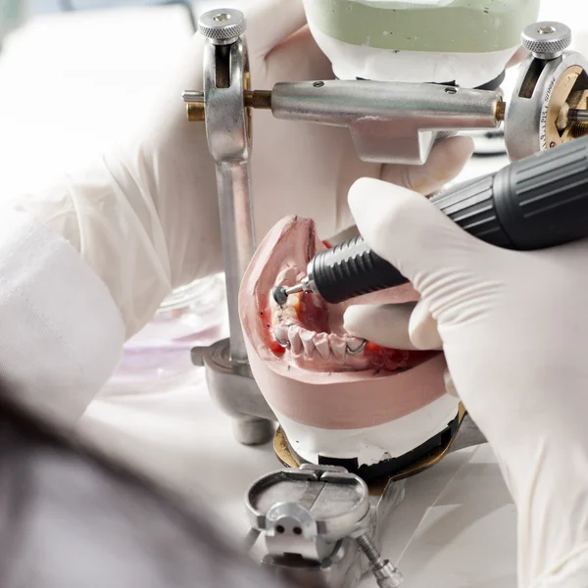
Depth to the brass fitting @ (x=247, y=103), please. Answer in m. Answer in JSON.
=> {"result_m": 0.479}
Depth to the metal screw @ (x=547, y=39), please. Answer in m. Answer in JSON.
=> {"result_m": 0.441}
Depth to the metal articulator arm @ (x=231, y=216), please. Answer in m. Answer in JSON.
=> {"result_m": 0.507}
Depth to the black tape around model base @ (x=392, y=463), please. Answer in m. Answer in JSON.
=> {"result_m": 0.466}
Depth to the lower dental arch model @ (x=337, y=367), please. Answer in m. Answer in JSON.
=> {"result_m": 0.455}
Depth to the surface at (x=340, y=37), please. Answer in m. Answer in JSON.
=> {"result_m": 0.492}
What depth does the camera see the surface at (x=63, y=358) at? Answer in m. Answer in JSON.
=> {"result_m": 0.517}
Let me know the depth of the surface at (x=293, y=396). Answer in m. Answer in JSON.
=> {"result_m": 0.451}
